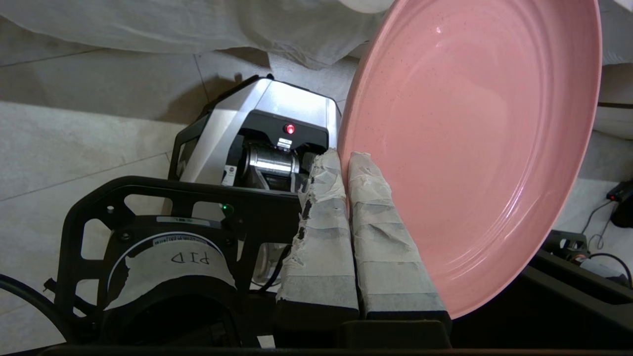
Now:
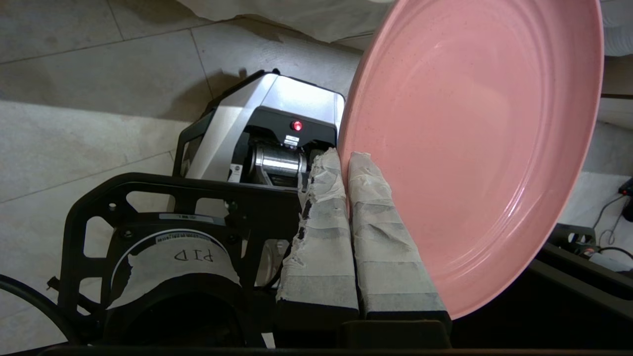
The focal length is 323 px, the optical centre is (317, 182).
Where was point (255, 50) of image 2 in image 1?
[250, 55]
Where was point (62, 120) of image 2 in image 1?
[61, 121]
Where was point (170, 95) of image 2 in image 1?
[167, 98]
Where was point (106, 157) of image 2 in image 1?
[103, 158]
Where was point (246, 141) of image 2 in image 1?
[240, 143]
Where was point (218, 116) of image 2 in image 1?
[213, 119]
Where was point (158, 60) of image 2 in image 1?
[155, 64]
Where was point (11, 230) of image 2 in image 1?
[9, 228]
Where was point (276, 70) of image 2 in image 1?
[270, 75]
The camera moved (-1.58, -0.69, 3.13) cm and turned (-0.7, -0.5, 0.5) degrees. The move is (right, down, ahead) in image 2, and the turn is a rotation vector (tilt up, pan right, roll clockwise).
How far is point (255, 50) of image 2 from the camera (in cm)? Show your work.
In image 1: (250, 55)
Lens distortion: small
Corrected for the turn = (250, 55) rotated by (0.7, 0.5, -0.5) degrees = (251, 51)
Shift in x = 251 - 255 = -4 px, too small to triangulate
Depth by eye: about 103.1 cm
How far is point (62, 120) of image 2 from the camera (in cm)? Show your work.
In image 1: (61, 121)
Lens distortion: small
Corrected for the turn = (61, 121) rotated by (0.7, 0.5, -0.5) degrees = (64, 120)
Shift in x = 64 - 62 = 2 px, too small to triangulate
Depth by eye: about 87.9 cm
